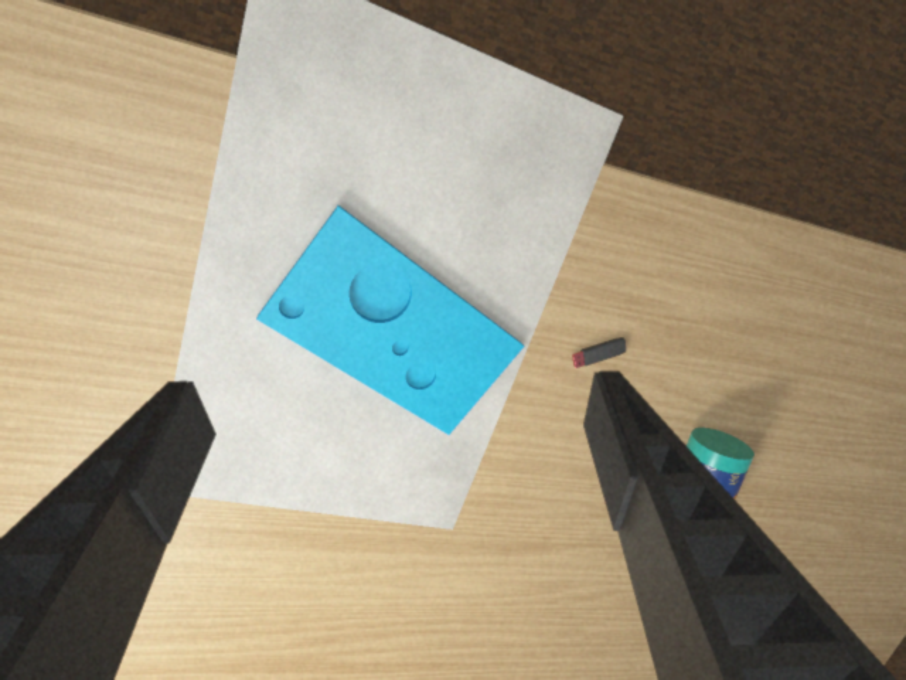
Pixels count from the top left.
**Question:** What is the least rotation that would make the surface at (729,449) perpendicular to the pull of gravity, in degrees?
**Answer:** 90

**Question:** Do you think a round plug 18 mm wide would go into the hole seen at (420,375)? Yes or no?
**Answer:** Yes

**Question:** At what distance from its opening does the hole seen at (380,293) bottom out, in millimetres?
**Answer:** 8

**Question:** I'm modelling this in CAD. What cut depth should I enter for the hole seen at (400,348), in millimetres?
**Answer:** 5

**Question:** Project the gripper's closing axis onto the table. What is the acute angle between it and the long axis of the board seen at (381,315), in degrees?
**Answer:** 41

